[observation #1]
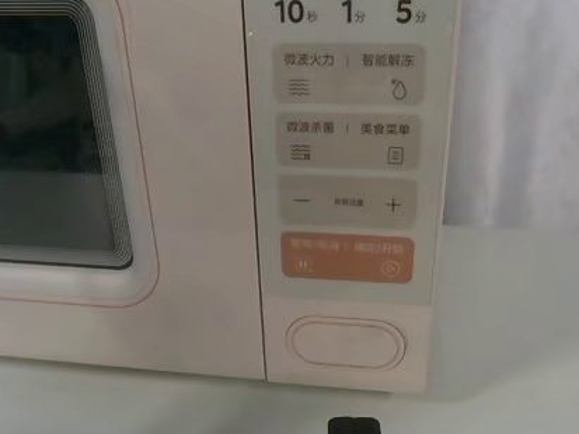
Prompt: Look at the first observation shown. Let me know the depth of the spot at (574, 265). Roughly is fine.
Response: 0.41 m.

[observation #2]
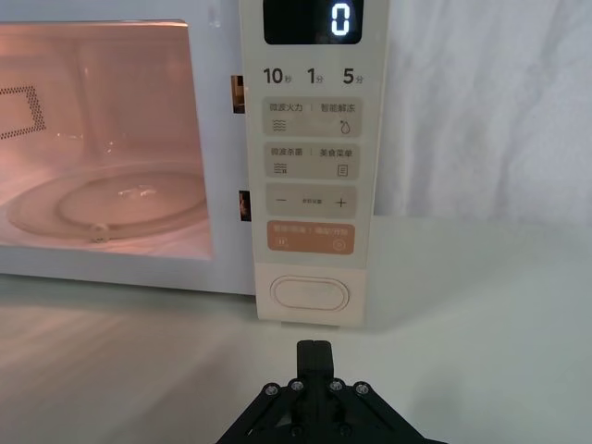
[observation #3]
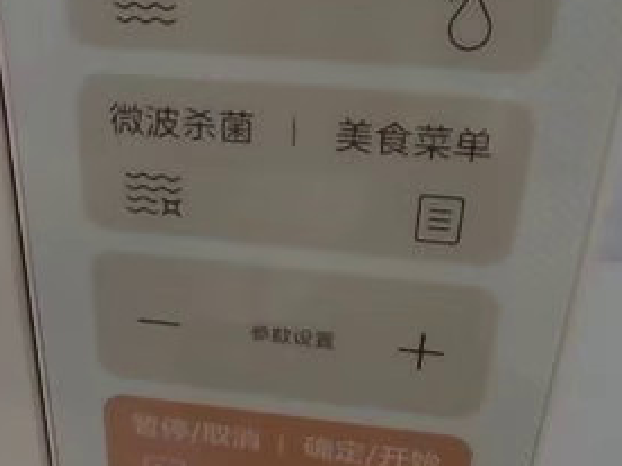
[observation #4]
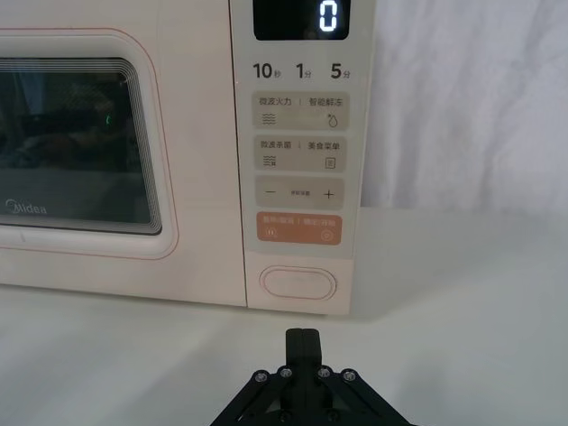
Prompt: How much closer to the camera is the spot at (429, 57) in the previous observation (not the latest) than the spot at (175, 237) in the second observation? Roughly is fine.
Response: 0.22 m.

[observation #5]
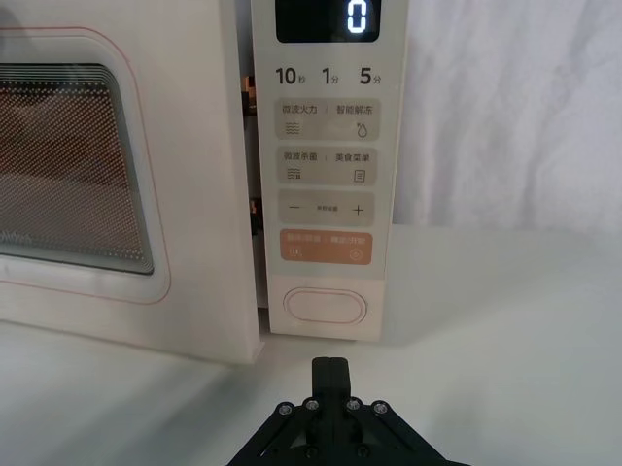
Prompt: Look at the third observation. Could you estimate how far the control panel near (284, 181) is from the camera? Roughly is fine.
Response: 0.12 m.

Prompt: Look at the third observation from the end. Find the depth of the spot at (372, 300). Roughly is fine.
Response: 0.12 m.

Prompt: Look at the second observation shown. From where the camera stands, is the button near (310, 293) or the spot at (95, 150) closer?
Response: The button near (310, 293).

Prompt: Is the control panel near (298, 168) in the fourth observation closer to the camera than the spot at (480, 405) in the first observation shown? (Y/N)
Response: Y.

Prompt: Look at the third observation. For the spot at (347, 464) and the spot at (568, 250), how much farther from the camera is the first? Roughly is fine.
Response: 0.02 m.

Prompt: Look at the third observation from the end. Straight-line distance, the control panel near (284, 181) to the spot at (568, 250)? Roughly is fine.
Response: 0.04 m.

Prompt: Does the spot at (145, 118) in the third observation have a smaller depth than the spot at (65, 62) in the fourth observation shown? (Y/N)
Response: Y.

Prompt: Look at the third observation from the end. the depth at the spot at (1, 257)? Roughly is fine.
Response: 0.13 m.

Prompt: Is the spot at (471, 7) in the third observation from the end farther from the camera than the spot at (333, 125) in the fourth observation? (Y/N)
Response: N.

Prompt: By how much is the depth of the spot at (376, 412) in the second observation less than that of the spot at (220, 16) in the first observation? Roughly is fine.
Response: 0.09 m.

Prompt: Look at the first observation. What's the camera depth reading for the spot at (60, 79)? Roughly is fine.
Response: 0.24 m.

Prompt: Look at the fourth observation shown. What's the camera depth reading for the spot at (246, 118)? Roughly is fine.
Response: 0.22 m.

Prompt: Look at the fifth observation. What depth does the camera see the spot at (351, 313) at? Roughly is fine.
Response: 0.26 m.

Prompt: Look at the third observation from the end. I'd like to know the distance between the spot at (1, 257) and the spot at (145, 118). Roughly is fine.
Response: 0.03 m.

